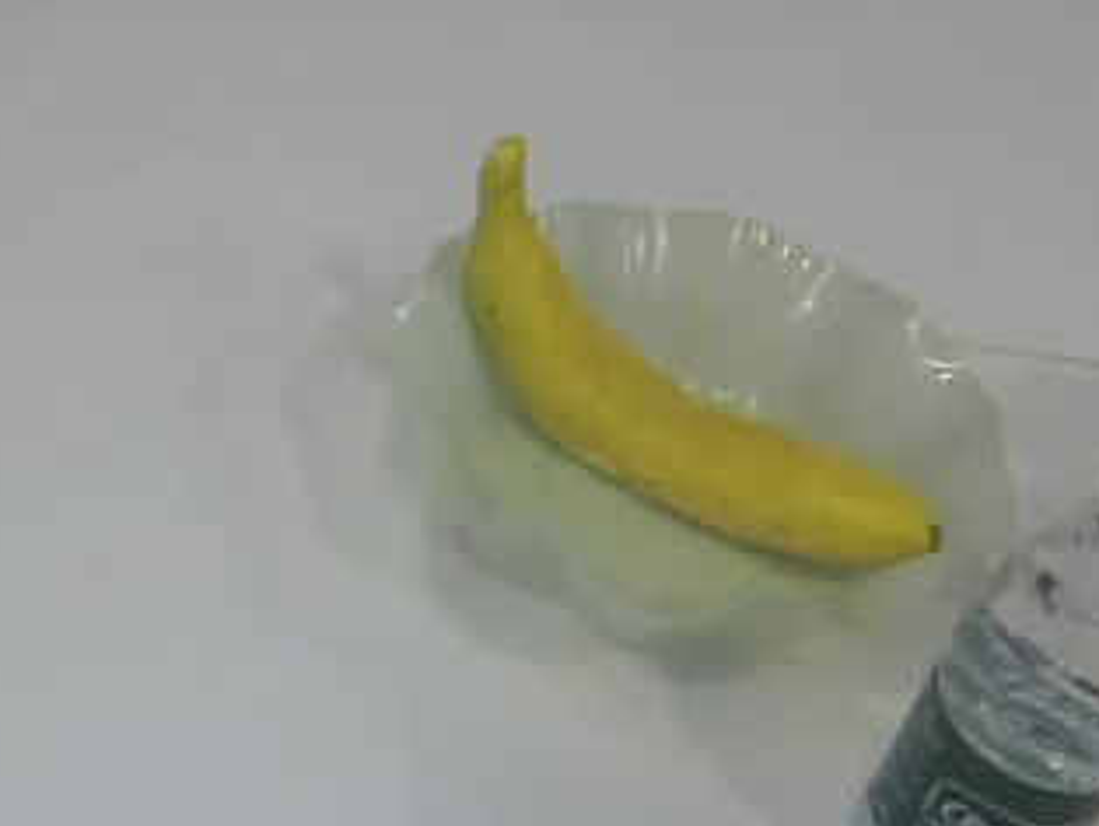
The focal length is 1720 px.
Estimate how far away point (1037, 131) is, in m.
0.85
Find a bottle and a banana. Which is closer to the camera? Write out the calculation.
Bottle: pixel (1069, 670), depth: about 42.6 cm
Banana: pixel (757, 484), depth: about 58.3 cm
Comparison: 42.6 < 58.3
Closer: bottle
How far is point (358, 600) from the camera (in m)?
0.56
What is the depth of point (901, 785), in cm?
48.3
